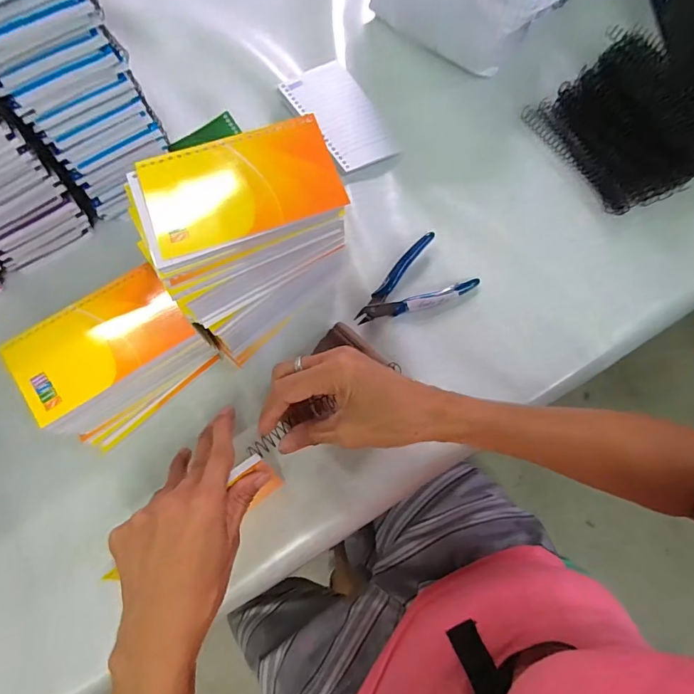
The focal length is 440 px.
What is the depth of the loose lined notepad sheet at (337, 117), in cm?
47.2
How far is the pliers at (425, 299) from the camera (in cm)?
42.4
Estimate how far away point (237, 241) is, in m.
0.319
